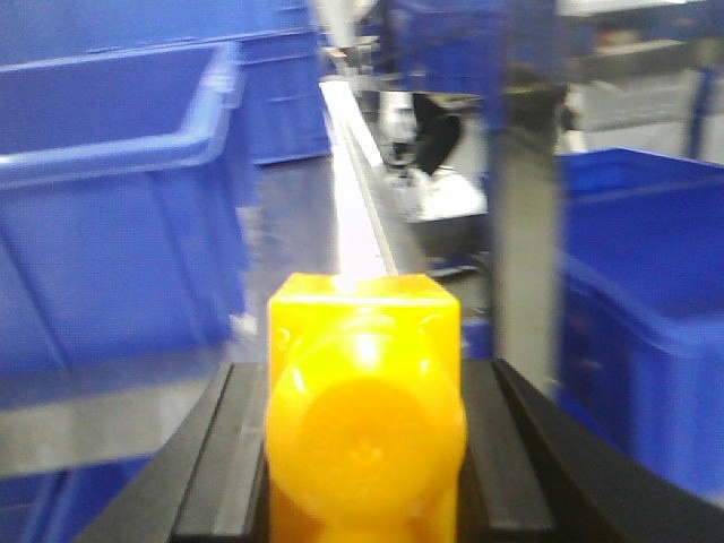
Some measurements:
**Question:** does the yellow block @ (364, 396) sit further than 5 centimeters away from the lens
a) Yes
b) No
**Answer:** a

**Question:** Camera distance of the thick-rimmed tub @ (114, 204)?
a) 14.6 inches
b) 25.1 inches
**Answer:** a

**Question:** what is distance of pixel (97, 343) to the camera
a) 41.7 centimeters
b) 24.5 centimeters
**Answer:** a

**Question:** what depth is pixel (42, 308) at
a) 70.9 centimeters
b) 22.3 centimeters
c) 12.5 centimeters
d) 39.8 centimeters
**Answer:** d

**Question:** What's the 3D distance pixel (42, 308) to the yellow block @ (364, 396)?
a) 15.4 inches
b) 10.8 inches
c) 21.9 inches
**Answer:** a

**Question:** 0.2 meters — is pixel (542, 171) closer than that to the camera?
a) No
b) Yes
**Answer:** a

